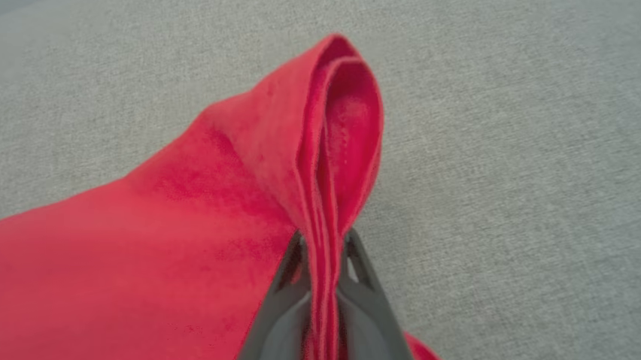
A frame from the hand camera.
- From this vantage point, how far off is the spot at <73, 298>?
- Its depth is about 0.137 m.
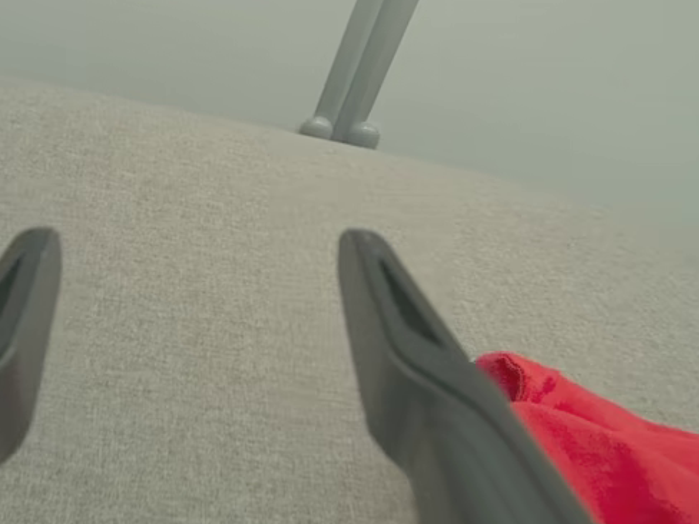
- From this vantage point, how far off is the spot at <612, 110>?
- Its depth is about 0.878 m.
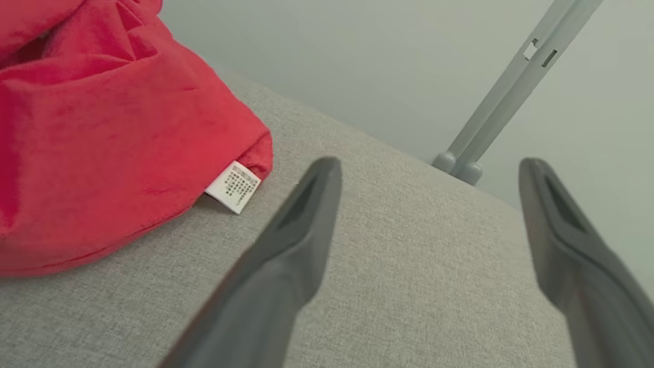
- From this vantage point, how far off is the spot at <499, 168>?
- Its depth is about 0.761 m.
